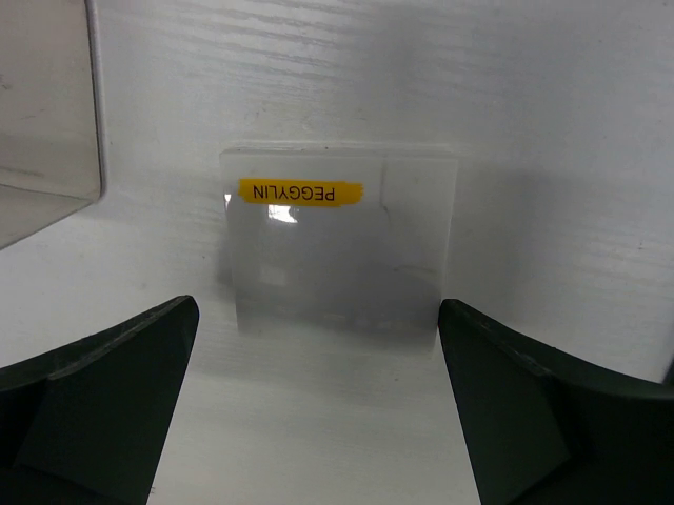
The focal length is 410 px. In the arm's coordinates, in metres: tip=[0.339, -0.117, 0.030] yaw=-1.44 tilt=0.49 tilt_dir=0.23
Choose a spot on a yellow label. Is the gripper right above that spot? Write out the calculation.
Yellow label: pixel (301, 193)
Spot straight below the gripper: (319, 294)
Offset right in the picture ≈ -0.005 m
Offset up in the picture ≈ 0.040 m
Picture right, in the arm's axes = (cos(yaw), sin(yaw)) = (cos(-1.44), sin(-1.44)) = (0.130, -0.991)
Picture up, in the arm's axes = (-sin(yaw), cos(yaw)) = (0.991, 0.130)
Move = offset right × picture right + offset up × picture up = -0.005 × (0.130, -0.991) + 0.040 × (0.991, 0.130) = (0.039, 0.010) m
New position = tip + move = (0.339, -0.117) + (0.039, 0.010) = (0.378, -0.107) m
Distance to move = √(0.039² + 0.010²) = 0.040 m
Lined up (within 0.02 m)? 0.040 ≥ 0.02, so no
